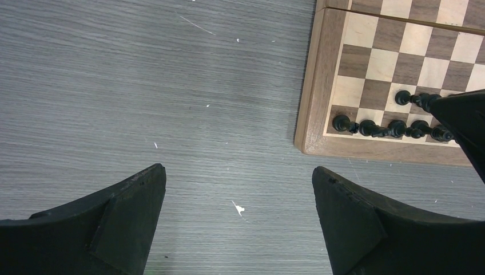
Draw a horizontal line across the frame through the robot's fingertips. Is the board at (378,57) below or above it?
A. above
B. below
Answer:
A. above
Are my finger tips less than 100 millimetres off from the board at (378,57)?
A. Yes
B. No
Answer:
B. No
